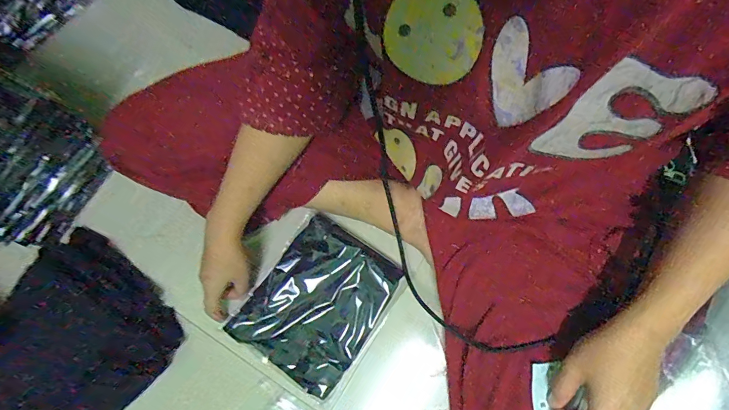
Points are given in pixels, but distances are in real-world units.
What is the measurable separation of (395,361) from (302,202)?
0.235 meters

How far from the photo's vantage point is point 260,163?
0.418 m

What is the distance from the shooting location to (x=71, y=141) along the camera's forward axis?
51.5 cm

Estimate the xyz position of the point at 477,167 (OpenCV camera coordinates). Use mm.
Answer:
(87, -29, 295)

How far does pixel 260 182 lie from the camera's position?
1.410ft

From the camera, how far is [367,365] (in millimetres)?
502

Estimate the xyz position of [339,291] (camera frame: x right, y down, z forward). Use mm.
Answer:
(-30, 110, 507)

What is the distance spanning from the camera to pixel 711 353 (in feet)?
1.351

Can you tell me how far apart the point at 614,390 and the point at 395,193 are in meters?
0.297

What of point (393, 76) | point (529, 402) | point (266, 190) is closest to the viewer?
point (393, 76)

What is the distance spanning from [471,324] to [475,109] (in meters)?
0.255

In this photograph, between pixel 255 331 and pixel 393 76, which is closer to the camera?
pixel 393 76

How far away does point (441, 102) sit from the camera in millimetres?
292

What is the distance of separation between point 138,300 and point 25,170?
0.198 m

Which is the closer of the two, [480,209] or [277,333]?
[480,209]

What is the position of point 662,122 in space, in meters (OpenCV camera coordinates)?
(0.172, -0.048, 0.215)

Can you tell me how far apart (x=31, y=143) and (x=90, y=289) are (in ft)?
0.627

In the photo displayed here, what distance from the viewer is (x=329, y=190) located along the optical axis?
1.603ft

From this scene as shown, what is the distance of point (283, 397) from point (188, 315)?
167 millimetres

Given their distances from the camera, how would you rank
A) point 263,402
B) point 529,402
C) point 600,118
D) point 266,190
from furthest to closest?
point 263,402 > point 266,190 > point 529,402 > point 600,118

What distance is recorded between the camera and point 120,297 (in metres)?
0.539

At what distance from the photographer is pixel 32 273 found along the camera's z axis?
20.87 inches

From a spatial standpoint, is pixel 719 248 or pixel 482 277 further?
pixel 482 277
